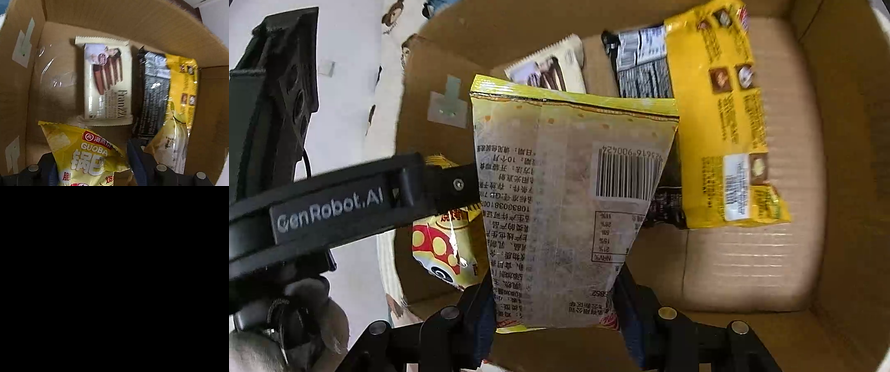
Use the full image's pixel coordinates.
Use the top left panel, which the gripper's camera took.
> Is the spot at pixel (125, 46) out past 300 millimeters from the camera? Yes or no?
No.
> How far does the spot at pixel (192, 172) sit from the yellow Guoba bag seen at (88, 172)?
Around 268 millimeters.
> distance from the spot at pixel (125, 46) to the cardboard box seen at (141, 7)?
Around 59 millimeters.
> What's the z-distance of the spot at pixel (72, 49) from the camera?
Around 176 millimeters.
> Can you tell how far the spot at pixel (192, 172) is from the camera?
Around 236 millimeters.
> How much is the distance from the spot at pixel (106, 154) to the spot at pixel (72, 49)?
Around 140 millimeters.
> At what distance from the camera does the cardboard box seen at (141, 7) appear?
Around 129 millimeters.
